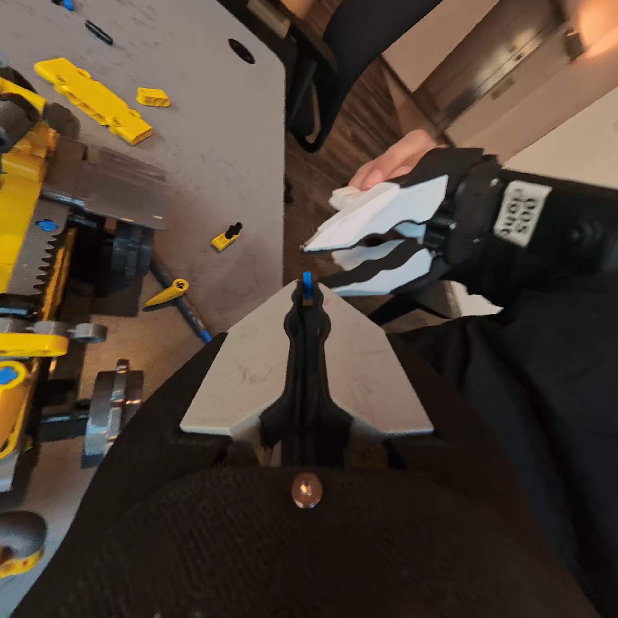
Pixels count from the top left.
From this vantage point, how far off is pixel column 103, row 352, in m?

0.13 m or so.

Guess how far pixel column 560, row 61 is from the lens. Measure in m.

3.51 m from the camera.

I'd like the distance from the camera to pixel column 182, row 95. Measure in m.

I'd say 0.23 m.

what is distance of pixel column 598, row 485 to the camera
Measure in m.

It's 0.18 m away.

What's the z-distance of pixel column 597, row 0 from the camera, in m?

3.23 m from the camera.

